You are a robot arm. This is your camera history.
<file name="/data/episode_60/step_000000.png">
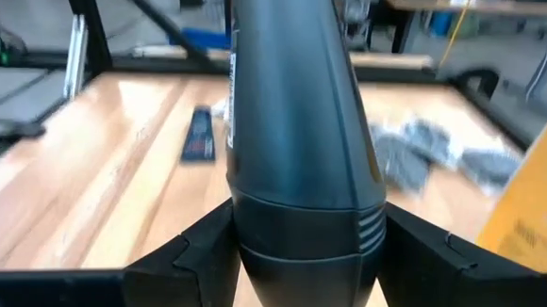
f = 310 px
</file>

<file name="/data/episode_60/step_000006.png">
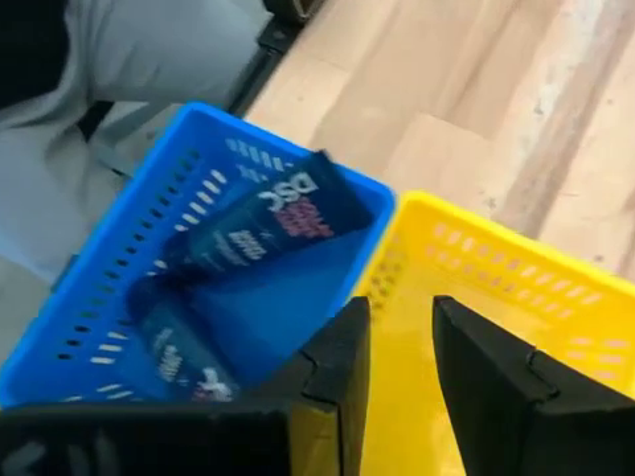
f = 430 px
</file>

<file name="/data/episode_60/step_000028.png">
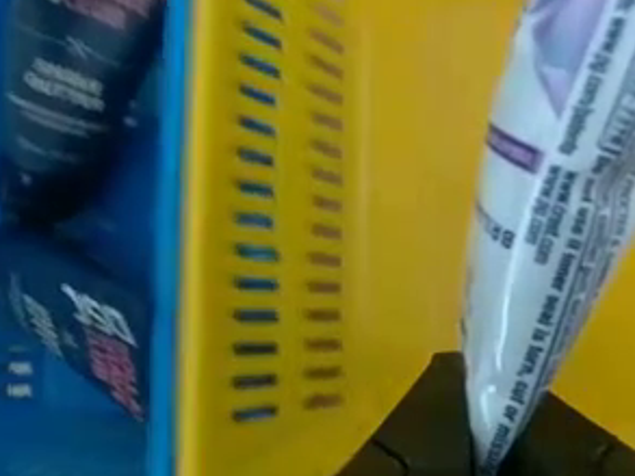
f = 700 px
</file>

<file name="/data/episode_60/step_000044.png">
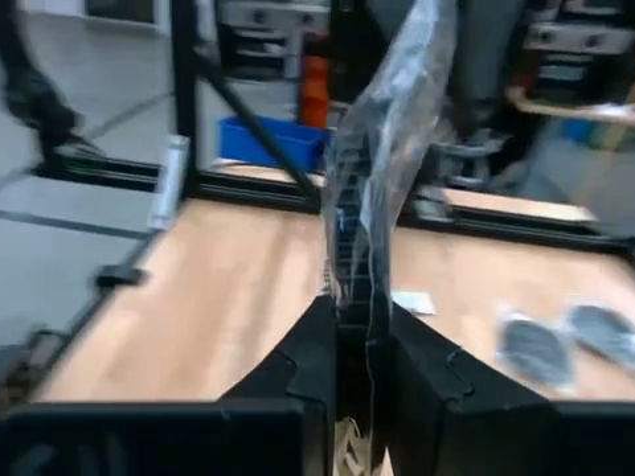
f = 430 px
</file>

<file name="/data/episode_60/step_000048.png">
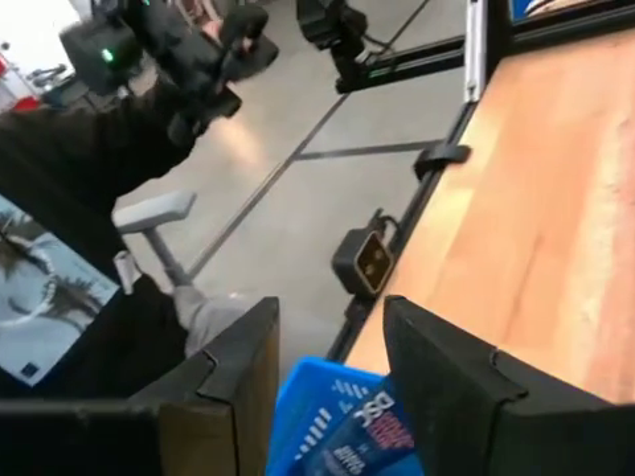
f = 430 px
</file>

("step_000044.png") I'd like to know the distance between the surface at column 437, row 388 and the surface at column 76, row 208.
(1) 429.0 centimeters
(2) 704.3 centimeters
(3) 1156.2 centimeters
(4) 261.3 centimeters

(4)

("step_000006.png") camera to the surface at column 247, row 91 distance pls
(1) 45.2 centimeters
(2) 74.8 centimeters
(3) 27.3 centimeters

(3)

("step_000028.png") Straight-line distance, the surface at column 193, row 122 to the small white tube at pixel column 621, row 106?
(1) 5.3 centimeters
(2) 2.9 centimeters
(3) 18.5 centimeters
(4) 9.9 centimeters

(4)

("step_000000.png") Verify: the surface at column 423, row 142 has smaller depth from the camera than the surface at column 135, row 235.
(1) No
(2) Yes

(1)

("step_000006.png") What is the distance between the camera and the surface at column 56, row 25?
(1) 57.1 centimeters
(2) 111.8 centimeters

(1)

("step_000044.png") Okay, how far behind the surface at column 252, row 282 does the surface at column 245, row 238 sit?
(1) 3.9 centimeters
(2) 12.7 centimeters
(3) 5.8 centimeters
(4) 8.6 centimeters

(4)

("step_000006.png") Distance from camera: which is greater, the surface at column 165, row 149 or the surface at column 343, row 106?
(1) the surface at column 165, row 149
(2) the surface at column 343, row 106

(2)

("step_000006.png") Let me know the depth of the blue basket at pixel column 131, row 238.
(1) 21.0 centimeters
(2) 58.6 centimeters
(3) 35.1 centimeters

(1)

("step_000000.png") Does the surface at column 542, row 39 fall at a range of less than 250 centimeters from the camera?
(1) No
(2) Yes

(1)

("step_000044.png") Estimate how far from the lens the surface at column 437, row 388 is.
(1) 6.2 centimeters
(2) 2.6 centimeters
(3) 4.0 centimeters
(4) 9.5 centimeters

(1)

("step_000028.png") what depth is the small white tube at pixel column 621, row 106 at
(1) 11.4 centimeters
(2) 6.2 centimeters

(2)

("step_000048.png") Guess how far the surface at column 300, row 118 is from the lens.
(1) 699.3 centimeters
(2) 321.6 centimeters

(2)

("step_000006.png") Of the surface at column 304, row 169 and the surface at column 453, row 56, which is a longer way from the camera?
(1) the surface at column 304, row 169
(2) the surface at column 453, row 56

(2)

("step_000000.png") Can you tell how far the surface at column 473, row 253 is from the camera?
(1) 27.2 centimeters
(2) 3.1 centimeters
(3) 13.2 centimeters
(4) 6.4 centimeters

(4)

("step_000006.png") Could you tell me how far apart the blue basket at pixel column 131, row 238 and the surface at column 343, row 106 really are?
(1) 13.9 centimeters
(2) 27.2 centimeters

(1)

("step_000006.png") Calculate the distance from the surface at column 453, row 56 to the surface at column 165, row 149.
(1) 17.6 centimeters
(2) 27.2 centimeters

(1)

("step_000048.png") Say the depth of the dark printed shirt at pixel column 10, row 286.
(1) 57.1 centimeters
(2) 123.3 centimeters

(1)

